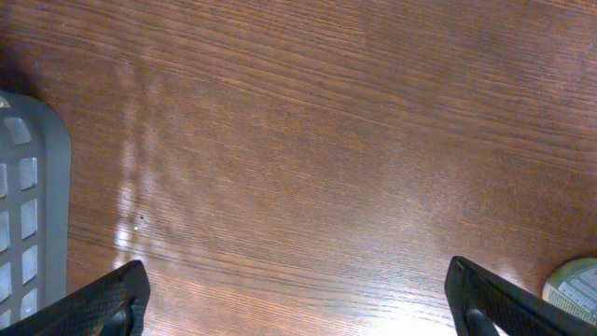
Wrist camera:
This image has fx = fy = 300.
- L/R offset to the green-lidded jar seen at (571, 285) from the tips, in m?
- Roughly 0.219 meters to the right for the green-lidded jar seen at (571, 285).
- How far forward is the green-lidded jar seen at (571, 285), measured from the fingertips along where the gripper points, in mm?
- Looks like 104 millimeters.
